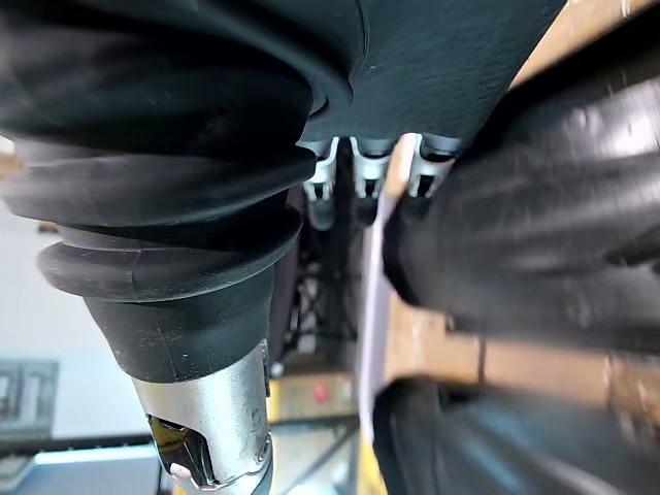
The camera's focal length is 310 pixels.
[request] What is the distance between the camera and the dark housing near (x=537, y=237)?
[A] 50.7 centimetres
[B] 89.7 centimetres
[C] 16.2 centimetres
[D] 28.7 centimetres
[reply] C
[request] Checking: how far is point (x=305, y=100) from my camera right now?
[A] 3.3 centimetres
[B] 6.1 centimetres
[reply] B
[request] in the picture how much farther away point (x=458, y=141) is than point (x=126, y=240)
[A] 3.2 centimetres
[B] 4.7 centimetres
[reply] B
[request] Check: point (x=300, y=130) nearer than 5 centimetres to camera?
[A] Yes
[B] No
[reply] B
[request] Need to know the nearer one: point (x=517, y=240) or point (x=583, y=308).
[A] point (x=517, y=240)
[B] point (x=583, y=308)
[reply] B
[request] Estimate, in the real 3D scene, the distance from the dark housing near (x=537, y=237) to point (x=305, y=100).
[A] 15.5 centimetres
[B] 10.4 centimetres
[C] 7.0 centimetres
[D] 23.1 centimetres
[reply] A
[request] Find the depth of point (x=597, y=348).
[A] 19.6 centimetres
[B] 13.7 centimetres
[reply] B
